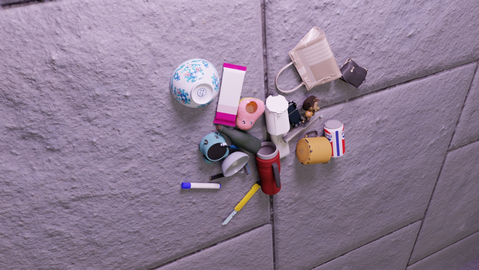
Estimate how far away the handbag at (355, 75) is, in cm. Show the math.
Edge pixels: (341, 65), (363, 81)
Actual size across the view ≈ 9.3 cm
Size in the image = √((363 − 341)² + (81 − 65)²) = 27 px
Focal length ≈ 340 px
Depth = focal length × actual size / size in the image = 340 × 9.3 / 27 = 117.1 cm
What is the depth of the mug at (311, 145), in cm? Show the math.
Edge pixels: (295, 148), (332, 148)
Actual size across the view ≈ 13.3 cm
Size in the image = 332 − 295 = 37 px
Depth = focal length × actual size / size in the image = 340 × 13.3 / 37 = 122.2 cm
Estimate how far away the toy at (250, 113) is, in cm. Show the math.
Edge pixels: (247, 97), (247, 130)
Actual size across the view ≈ 10.4 cm
Size in the image = 130 − 97 = 33 px
Depth = focal length × actual size / size in the image = 340 × 10.4 / 33 = 107.2 cm
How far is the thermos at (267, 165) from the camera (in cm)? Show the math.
Edge pixels: (264, 141), (274, 194)
Actual size across the view ≈ 19.1 cm
Size in the image = √((274 − 264)² + (194 − 141)²) = 54 px
Depth = focal length × actual size / size in the image = 340 × 19.1 / 54 = 120.3 cm
